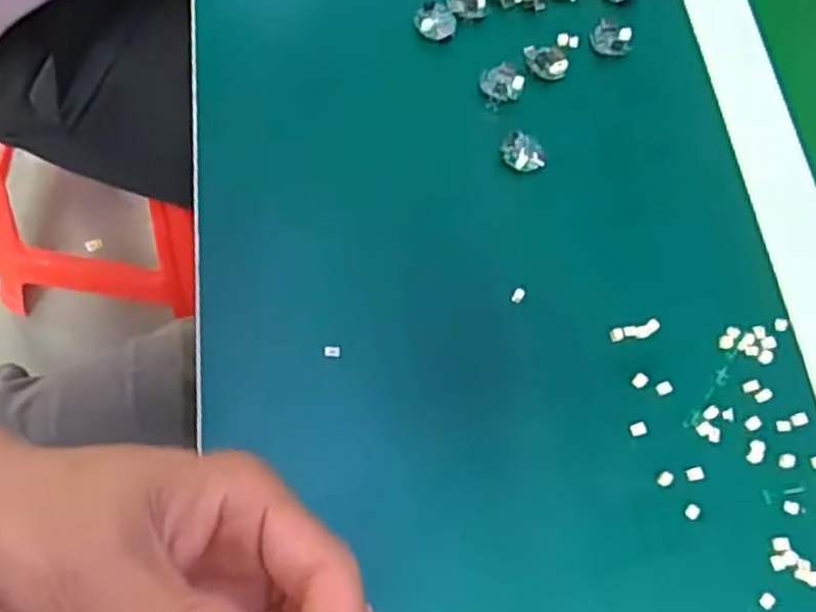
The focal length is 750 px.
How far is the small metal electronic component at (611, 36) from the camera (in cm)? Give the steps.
Edge pixels: (589, 38), (632, 38)
True size ≈ 2.6 cm
Apparent size = 632 - 589 = 43 px
Distance = focal length · true size / apparent size = 750 · 2.6 / 43 = 45.3 cm
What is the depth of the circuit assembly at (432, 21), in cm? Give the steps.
Edge pixels: (413, 21), (457, 21)
True size ≈ 2.6 cm
Apparent size = 457 - 413 = 44 px
Distance = focal length · true size / apparent size = 750 · 2.6 / 44 = 44.3 cm
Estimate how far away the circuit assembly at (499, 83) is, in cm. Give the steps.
Edge pixels: (478, 83), (525, 83)
True size ≈ 2.6 cm
Apparent size = 525 - 478 = 47 px
Distance = focal length · true size / apparent size = 750 · 2.6 / 47 = 41.5 cm
